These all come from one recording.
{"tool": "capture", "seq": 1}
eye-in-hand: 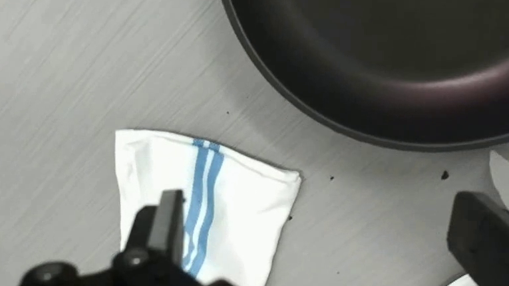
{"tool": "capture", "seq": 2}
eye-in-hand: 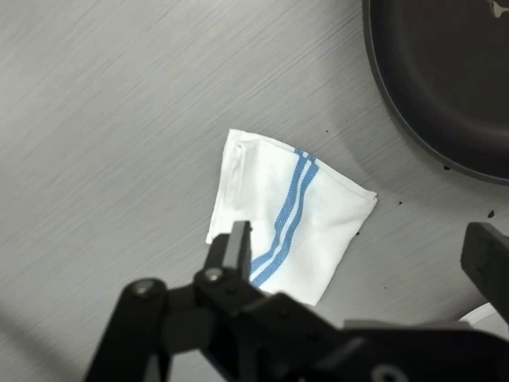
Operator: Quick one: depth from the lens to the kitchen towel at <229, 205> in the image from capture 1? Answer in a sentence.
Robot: That's 430mm.
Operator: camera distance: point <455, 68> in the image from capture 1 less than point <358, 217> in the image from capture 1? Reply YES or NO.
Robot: YES
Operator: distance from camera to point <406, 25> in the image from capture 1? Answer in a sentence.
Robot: The depth is 382mm.
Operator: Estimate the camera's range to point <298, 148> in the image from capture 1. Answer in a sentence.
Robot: It's about 430mm away.
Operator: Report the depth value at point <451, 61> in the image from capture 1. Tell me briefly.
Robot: About 392mm from the camera.
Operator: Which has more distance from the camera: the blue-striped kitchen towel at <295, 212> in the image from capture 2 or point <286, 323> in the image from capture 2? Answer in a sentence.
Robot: The blue-striped kitchen towel at <295, 212> in the image from capture 2 is further away.
